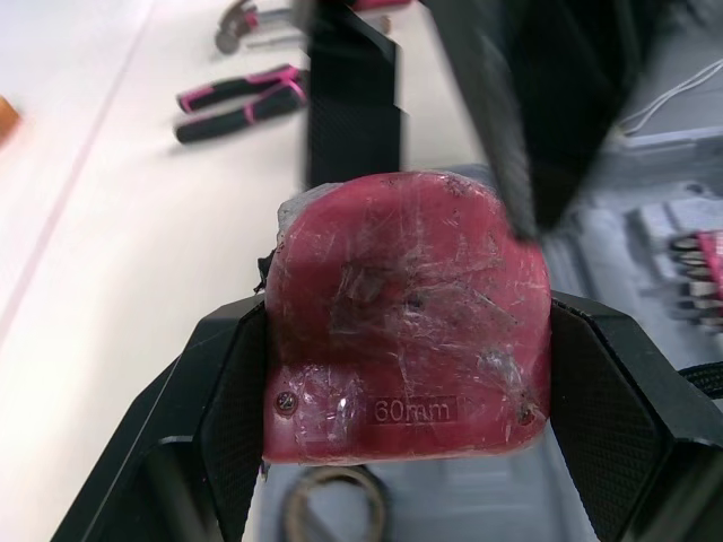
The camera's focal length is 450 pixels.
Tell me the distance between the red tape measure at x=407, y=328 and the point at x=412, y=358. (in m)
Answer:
0.006 m
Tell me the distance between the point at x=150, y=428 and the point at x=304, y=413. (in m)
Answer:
0.031 m
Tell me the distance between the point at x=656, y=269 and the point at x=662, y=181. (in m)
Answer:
0.057 m
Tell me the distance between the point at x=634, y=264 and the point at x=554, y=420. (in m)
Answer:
0.150 m
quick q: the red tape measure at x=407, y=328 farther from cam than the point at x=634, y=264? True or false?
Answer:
false
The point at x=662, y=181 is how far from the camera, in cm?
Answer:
23.0 cm
